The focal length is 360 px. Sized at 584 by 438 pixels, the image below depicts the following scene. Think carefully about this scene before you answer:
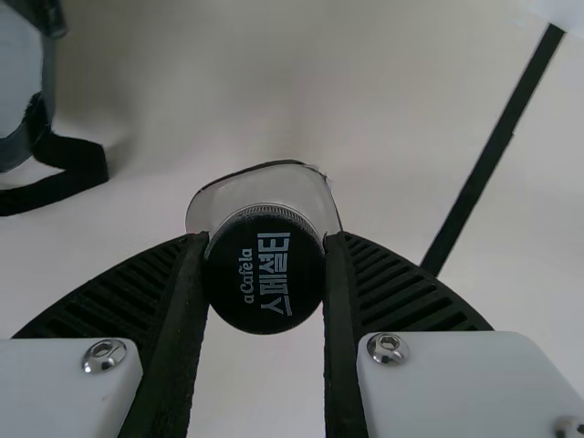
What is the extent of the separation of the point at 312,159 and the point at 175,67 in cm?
15.7

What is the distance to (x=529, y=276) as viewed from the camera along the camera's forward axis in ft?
1.084

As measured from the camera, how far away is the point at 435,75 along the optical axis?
341 mm

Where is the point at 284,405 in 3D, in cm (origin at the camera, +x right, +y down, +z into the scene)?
(-0.8, 16.9, 32.1)

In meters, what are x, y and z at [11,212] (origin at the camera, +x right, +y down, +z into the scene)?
(-0.257, -0.006, 0.324)

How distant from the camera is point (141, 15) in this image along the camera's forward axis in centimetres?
34.3

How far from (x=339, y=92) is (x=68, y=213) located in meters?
0.278

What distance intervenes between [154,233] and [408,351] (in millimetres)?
305

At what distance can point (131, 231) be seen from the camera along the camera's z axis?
1.081 feet

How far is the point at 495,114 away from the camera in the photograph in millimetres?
339

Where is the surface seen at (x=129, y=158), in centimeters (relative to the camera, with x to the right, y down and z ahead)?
(-15.3, -5.6, 33.4)

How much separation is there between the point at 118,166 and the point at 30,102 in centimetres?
9.7

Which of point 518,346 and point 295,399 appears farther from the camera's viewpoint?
point 295,399

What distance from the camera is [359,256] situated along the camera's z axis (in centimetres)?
10.3

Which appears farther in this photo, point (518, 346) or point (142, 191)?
point (142, 191)

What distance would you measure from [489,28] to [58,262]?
0.465 m

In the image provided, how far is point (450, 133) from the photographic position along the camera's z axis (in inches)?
13.30

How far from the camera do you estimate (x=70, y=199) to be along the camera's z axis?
0.331 meters

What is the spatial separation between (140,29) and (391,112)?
25.3 cm

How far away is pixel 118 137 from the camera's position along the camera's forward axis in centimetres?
33.5

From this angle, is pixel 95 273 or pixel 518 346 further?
pixel 95 273
